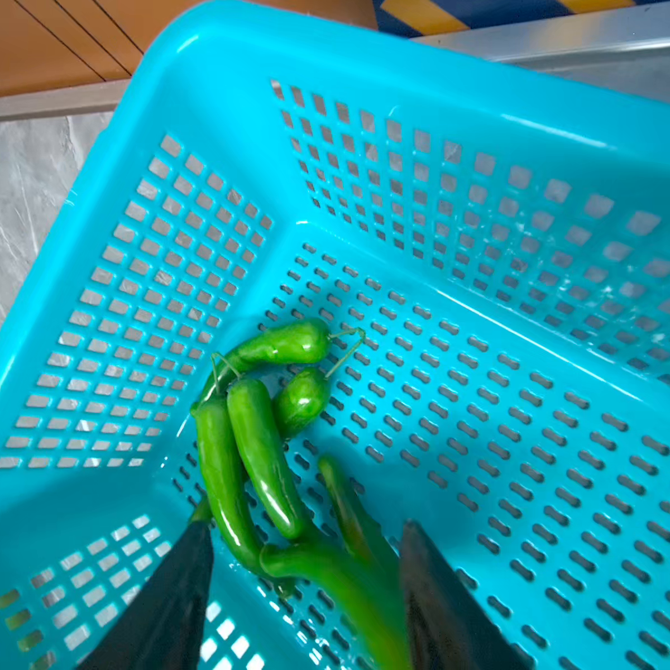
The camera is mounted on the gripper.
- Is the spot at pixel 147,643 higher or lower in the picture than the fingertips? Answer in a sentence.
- The spot at pixel 147,643 is lower in the picture.
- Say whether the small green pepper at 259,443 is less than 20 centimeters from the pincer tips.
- Yep.
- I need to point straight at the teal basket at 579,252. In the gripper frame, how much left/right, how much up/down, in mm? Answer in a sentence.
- In the gripper's own frame, pointing the fingers straight at the teal basket at 579,252 calls for a shift of 86 millimeters to the right and 55 millimeters up.
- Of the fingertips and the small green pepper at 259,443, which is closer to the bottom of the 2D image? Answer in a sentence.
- The fingertips are closer to the bottom edge than the small green pepper at 259,443.
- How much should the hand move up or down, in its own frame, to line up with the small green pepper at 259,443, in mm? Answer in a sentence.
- In the gripper frame, the vertical correction needed to align with the small green pepper at 259,443 is 39 millimeters down.
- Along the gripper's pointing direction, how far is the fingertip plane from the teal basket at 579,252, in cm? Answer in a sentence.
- The approach depth from the fingertips to the teal basket at 579,252 is about 5.4 centimeters.
